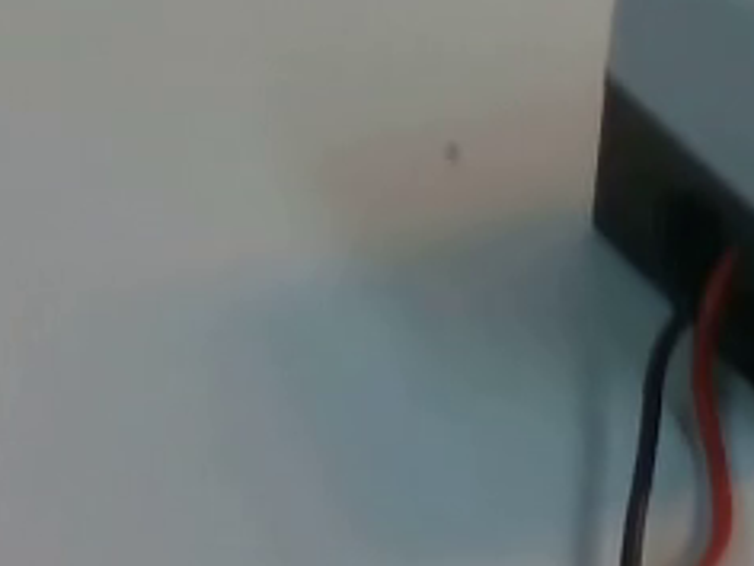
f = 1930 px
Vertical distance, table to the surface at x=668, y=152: 3.0 centimeters.
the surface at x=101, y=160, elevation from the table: 0.0 centimeters.
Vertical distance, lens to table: 22.2 centimeters.
